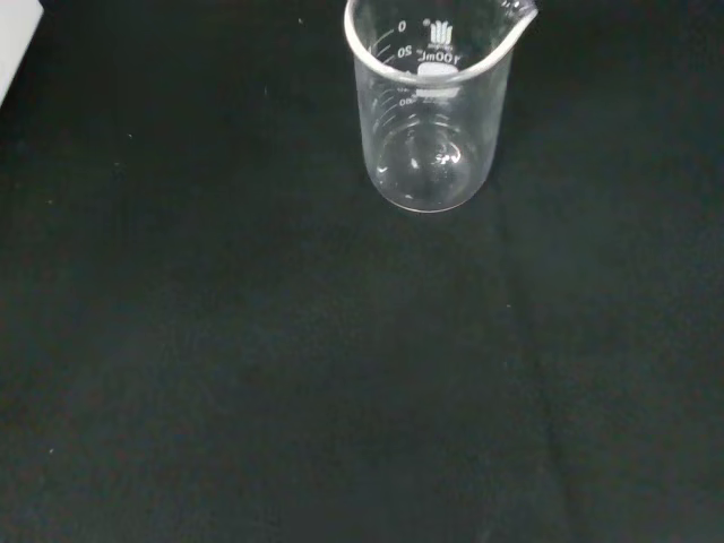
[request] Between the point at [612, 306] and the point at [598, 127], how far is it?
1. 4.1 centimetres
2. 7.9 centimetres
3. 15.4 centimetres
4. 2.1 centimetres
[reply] 2
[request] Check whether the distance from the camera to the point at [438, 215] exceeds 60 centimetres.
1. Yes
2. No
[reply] 2
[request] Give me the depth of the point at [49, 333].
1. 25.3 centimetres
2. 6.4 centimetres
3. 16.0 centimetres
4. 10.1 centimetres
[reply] 1
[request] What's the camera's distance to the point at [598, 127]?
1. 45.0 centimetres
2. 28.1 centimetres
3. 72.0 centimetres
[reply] 2
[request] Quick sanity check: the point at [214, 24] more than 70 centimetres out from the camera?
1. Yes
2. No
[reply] 2
